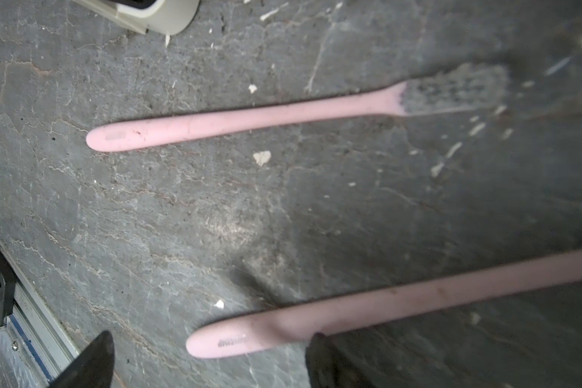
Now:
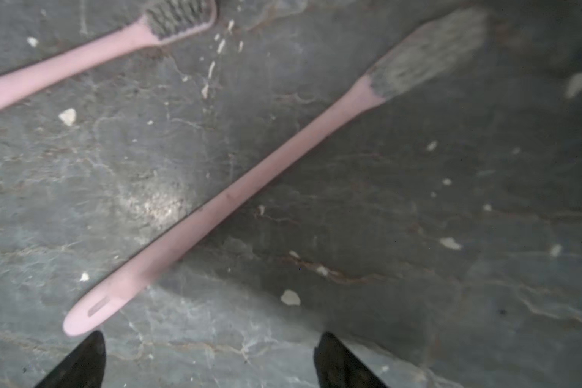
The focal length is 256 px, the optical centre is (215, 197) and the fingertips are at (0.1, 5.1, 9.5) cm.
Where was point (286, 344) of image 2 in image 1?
out of view
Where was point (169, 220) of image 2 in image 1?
[339, 286]
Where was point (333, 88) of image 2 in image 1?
out of view
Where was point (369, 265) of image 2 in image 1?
out of view
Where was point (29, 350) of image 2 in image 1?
[139, 346]
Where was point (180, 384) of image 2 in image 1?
out of view
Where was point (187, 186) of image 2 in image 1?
[375, 259]
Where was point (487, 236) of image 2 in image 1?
out of view
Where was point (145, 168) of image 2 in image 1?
[328, 226]
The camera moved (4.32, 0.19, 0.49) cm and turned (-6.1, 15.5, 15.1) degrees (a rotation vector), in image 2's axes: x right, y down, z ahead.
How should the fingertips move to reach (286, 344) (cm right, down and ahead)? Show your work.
Same point in image 1: out of view, so can't triangulate
Depth ≈ 11.0 cm
Right of the camera ≈ 3.1 cm
Down from the camera ≈ 5.9 cm
Offset = (right, down, depth) − fingertips = (3.1, 5.9, 11.0) − (0.1, 5.1, 9.5) = (3.0, 0.8, 1.5) cm
Between the fingers? maybe
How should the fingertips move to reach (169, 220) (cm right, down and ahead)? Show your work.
Same point in image 1: (339, 286)
Lens distortion: small
Corrected for the turn = (339, 286) rotated by (6.1, -15.5, -15.1) degrees = (273, 227)
Parallax in x = 273 − 169 = 104 px
Pixels from centre = 273 − 215 = 58 px
Depth = (focal length × move right − pixels from centre × move ahead) / parallax = (256 × 4.32 − 58 × 0.49) / 104 = (1105.92 − 28.42) / 104 = 1077.5 / 104 = 10.4 cm
Right of the camera = (x − centre x) × depth / focal length = (169 − 215) × 10.4 / 256 = -1.9 cm
Down from the camera = (y − centre y) × depth / focal length = (220 − 197) × 10.4 / 256 = 0.9 cm
Offset = (right, down, depth) − fingertips = (-1.9, 0.9, 10.4) − (0.1, 5.1, 9.5) = (-2.0, -4.2, 0.9) cm
Between the fingers? no
